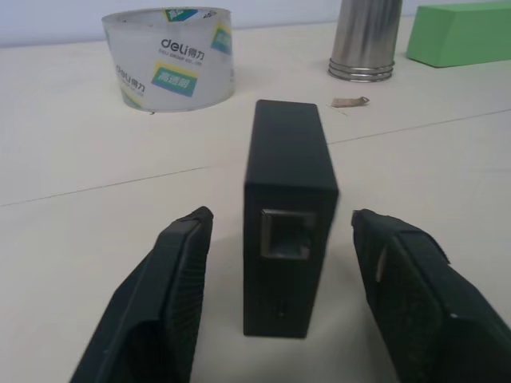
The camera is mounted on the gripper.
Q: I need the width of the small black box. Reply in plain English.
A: Looks like 0.020 m.
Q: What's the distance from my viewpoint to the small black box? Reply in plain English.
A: Estimated at 0.069 m.
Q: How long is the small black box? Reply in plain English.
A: About 0.075 m.
